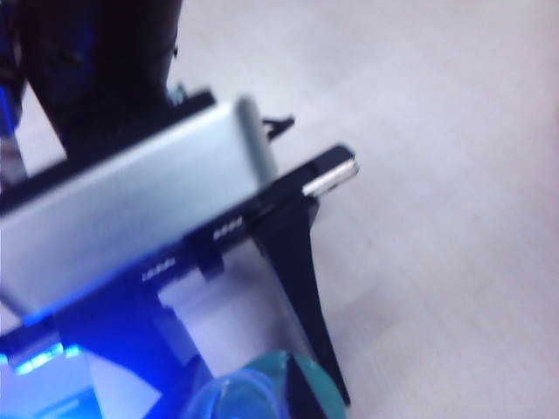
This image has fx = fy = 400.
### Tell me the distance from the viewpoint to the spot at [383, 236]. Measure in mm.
234 mm

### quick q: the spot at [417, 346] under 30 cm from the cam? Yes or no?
yes

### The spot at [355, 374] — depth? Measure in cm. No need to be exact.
21 cm

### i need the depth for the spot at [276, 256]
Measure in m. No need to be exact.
0.15 m

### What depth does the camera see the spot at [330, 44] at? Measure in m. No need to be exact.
0.31 m

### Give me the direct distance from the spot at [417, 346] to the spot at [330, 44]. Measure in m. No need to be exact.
0.22 m

